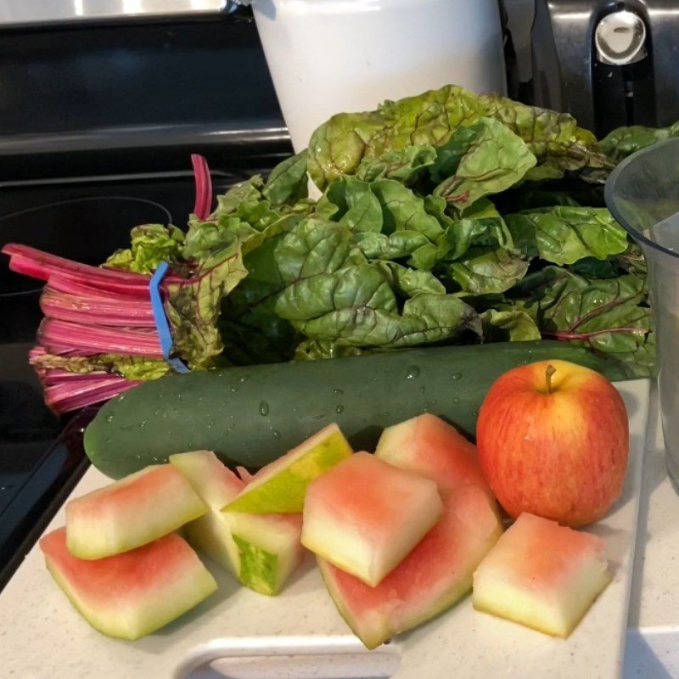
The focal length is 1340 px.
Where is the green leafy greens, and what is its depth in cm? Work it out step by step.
Pixel: (412, 243)
Edge pixels: (110, 264), (611, 217)
Apparent size = √((611 − 110)² + (264 − 217)²) = 503 px
True size ≈ 26.3 cm
Depth = focal length × true size ÷ apparent size = 1340 × 26.3 ÷ 503 = 70.1 cm
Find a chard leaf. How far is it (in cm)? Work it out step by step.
Pixel: (440, 126)
Edge pixels: (313, 133), (591, 133)
Apparent size = 591 − 313 = 278 px
True size ≈ 15.1 cm
Depth = focal length × true size ÷ apparent size = 1340 × 15.1 ÷ 278 = 72.8 cm
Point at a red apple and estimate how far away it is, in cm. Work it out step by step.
Pixel: (554, 442)
Edge pixels: (527, 366), (583, 524)
Apparent size = √((583 − 527)² + (524 − 366)²) = 168 px
True size ≈ 7.4 cm
Depth = focal length × true size ÷ apparent size = 1340 × 7.4 ÷ 168 = 59.0 cm
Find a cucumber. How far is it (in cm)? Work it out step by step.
Pixel: (305, 401)
Edge pixels: (85, 439), (620, 362)
Apparent size = √((620 − 85)² + (439 − 362)²) = 541 px
True size ≈ 27.2 cm
Depth = focal length × true size ÷ apparent size = 1340 × 27.2 ÷ 541 = 67.4 cm
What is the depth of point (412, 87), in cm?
80.4
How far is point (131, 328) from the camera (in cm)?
77.4
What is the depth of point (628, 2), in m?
0.771
